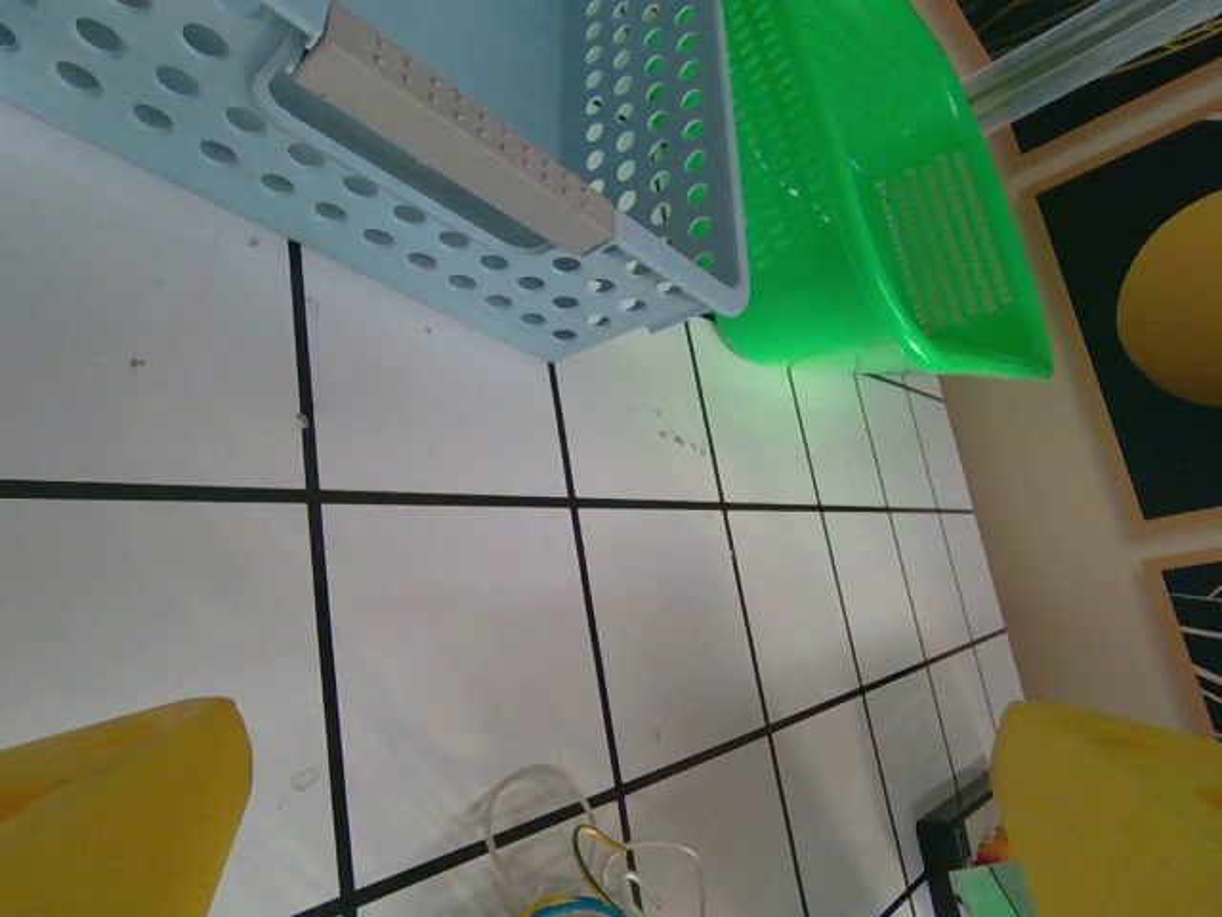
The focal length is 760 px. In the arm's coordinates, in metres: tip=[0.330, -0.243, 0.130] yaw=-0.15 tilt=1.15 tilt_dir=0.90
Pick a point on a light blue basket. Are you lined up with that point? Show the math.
Light blue basket: at (613, 86)
Spot straight below the gripper: (212, 774)
Gap right in the picture ≈ 0.083 m
Gap up in the picture ≈ 0.266 m
Picture right, in the arm's axes = (cos(yaw), sin(yaw)) = (cos(-0.15), sin(-0.15)) = (0.989, -0.149)
Picture up, in the arm's axes = (-sin(yaw), cos(yaw)) = (0.149, 0.989)
Move = gap right × picture right + gap up × picture up = 0.083 × (0.989, -0.149) + 0.266 × (0.149, 0.989) = (0.122, 0.251) m
New position = tip + move = (0.330, -0.243) + (0.122, 0.251) = (0.452, 0.008) m
Distance to move = √(0.122² + 0.251²) = 0.279 m
Lined up (within 0.02 m)? 0.279 ≥ 0.02, so no
